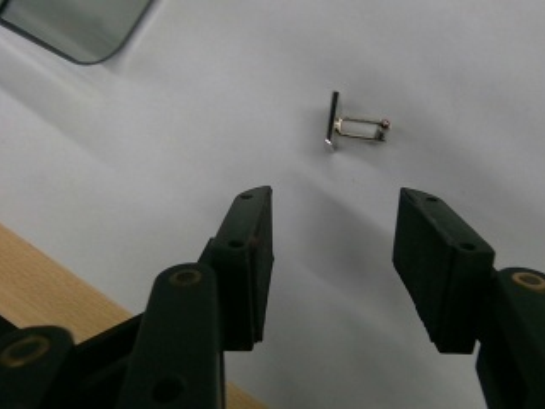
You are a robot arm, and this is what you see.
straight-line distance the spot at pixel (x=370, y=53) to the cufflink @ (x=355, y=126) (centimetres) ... 2.6
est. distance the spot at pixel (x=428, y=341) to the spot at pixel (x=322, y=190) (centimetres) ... 6.5
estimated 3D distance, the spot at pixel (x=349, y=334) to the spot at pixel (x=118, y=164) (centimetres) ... 10.1
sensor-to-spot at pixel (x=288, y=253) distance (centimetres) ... 12.9
